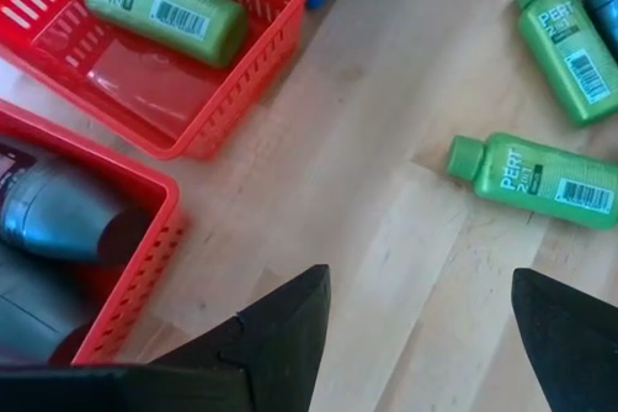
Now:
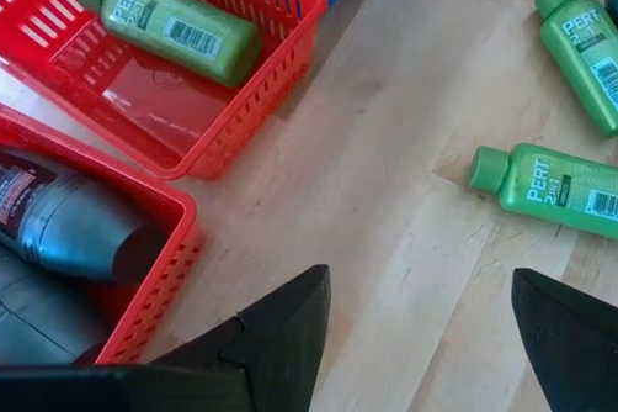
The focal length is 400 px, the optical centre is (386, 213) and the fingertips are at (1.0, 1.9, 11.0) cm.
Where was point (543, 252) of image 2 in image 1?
[515, 238]
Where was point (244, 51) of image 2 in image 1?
[231, 31]
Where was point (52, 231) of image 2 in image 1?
[35, 215]
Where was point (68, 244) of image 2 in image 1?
[51, 228]
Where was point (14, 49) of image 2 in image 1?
out of view
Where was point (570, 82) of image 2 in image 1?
[545, 72]
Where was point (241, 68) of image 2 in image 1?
[229, 49]
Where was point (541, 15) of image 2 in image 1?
[519, 5]
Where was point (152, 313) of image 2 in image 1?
[137, 294]
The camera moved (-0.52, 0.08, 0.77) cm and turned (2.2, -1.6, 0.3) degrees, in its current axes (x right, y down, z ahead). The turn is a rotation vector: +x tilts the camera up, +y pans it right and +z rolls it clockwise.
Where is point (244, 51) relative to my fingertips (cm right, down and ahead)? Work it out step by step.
In image 1: (231, 31)
Lens distortion: small
Without the rotation = (231, 31) rotated by (-2.2, 1.6, -0.3) degrees = (245, 52)
Parallax in x = 245 − 244 = 1 px, too small to triangulate
Depth by eye ≈ 21.6 cm
Right of the camera = (x − centre x) × depth ÷ focal length = (244 − 386) × 21.6 ÷ 400 = -7.7 cm
Down from the camera = (y − centre y) × depth ÷ focal length = (51 − 213) × 21.6 ÷ 400 = -8.7 cm
Offset = (right, down, depth) − fingertips = (-7.7, -8.7, 21.6) − (1.0, 1.9, 11.0) = (-8.7, -10.6, 10.6) cm
Between the fingers? no
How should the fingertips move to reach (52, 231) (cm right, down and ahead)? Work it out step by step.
In image 1: (35, 215)
Lens distortion: small
Without the rotation = (35, 215) rotated by (-2.2, 1.6, -0.3) degrees = (54, 232)
Parallax in x = 54 − 52 = 2 px, too small to triangulate
Depth by eye ≈ 16.9 cm
Right of the camera ≈ -14.3 cm
Down from the camera ≈ 0.8 cm
Offset = (right, down, depth) − fingertips = (-14.3, 0.8, 16.9) − (1.0, 1.9, 11.0) = (-15.3, -1.1, 5.9) cm
Between the fingers? no
